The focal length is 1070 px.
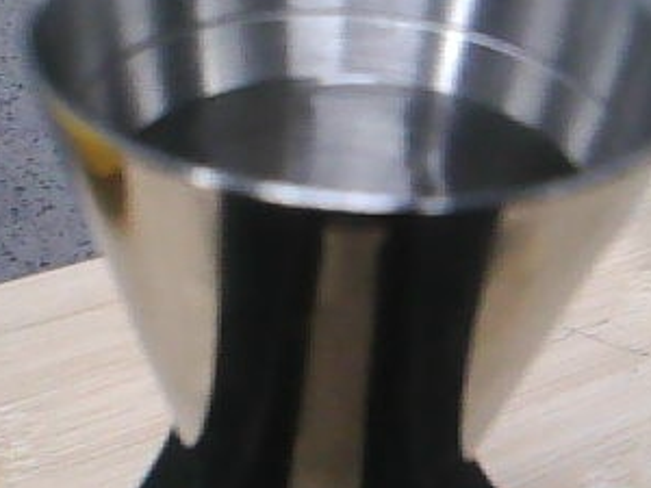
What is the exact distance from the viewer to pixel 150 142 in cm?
9.3

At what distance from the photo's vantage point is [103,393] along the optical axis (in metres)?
0.207

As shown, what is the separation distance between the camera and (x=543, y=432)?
0.204 meters

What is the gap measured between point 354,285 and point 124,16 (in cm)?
4.1

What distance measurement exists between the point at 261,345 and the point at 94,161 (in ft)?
0.051

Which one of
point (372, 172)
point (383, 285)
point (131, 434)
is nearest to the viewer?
point (383, 285)

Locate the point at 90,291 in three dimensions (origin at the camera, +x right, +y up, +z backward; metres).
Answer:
(-0.051, -0.010, -0.231)

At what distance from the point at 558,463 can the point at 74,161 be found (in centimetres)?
14.9

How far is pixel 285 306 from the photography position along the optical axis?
0.064 metres

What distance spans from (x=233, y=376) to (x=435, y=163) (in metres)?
0.032

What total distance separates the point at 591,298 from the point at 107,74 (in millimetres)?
170

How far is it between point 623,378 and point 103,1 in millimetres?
158

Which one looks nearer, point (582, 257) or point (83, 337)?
point (582, 257)

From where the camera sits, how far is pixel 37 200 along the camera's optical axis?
0.290 metres

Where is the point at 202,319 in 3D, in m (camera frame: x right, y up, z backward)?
(-0.008, -0.005, -0.069)

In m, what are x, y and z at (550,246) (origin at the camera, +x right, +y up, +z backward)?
(0.013, 0.000, -0.063)

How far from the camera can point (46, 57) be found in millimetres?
78

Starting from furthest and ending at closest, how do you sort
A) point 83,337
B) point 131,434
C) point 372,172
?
point 83,337, point 131,434, point 372,172

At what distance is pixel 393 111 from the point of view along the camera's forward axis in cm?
9.9

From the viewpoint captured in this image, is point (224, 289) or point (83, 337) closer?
point (224, 289)

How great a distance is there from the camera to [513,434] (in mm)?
203

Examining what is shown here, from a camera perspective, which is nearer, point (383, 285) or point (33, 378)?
point (383, 285)

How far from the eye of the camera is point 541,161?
0.304 ft
